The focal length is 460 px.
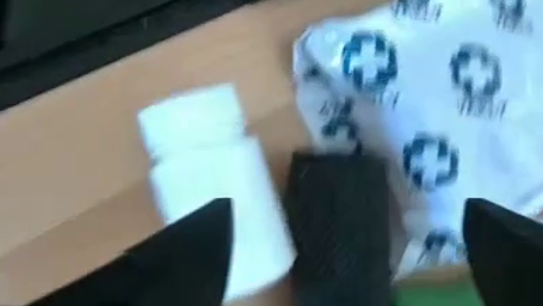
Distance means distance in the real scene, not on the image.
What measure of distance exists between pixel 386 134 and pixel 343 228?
4.2 cm

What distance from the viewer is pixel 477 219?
0.09m

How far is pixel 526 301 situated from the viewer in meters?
0.08

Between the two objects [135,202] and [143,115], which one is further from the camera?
[135,202]

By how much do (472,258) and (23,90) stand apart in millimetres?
163

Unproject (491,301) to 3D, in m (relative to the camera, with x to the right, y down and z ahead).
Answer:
(0.045, 0.030, 0.090)

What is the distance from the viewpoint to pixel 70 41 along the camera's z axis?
17.8cm

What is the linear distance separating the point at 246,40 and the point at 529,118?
0.12 m

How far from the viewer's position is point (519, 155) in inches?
7.02

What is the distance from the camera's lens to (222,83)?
197 millimetres

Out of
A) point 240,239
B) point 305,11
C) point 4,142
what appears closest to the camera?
point 240,239

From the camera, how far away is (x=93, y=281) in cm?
6.8

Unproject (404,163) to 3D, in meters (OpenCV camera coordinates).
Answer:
(0.054, 0.004, 0.179)

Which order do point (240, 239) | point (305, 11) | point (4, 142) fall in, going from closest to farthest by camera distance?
point (240, 239)
point (4, 142)
point (305, 11)

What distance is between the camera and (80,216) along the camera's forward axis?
0.607 ft

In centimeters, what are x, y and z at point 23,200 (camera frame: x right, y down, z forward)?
(-9.4, 1.8, 17.9)

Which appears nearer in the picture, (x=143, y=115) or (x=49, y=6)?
(x=143, y=115)

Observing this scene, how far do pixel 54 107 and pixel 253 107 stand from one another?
79 mm

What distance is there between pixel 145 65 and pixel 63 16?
3.5 centimetres

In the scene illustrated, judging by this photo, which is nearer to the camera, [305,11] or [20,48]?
[20,48]

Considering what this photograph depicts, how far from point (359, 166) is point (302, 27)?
7.2 centimetres

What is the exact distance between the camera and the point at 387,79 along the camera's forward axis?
0.17 m

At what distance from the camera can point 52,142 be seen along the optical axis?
0.18 metres
